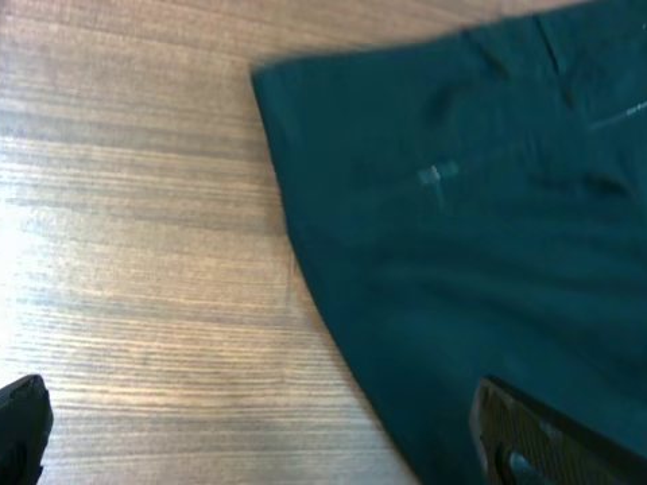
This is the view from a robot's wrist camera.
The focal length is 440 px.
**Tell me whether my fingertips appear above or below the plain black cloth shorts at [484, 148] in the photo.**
below

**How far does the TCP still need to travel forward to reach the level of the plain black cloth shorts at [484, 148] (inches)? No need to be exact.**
9 in

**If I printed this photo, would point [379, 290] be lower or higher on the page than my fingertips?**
higher

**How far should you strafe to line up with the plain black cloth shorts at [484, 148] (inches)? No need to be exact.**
right: 6 in

